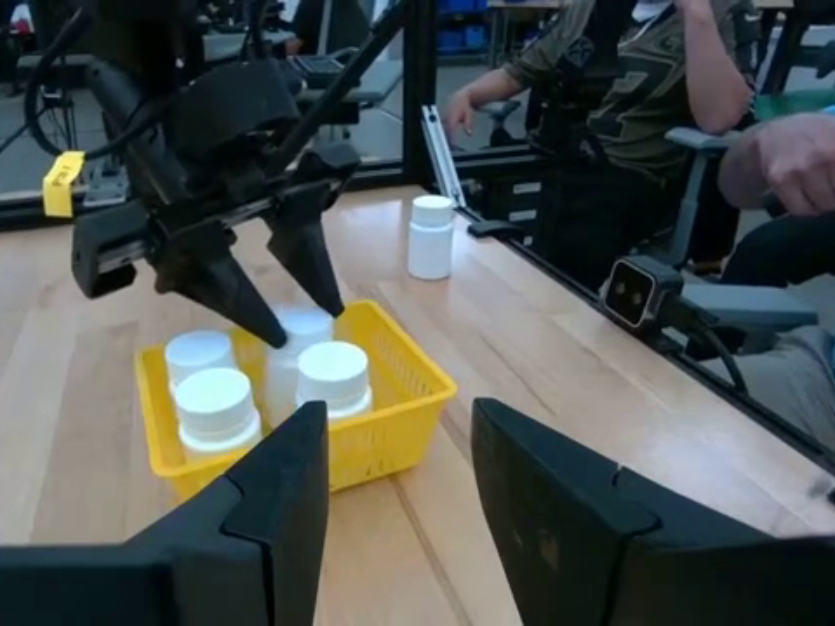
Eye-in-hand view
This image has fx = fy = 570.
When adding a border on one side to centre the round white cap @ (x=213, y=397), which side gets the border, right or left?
left

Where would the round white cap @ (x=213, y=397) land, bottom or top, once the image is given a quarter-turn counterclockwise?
bottom

